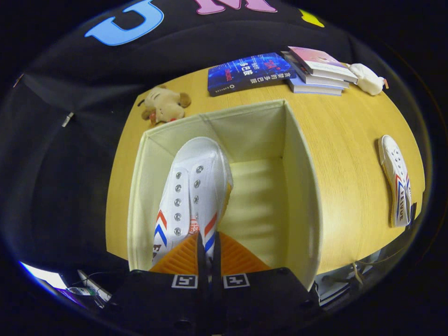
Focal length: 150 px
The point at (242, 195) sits 11 inches from the camera.
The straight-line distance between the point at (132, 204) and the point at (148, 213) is 1 inch.
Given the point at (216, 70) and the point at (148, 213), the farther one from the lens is the point at (216, 70).
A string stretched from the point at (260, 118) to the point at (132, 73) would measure 31 inches.
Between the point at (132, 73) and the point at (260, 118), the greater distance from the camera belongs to the point at (132, 73).
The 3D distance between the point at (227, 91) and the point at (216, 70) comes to 5 inches.
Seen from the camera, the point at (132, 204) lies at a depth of 6 inches.
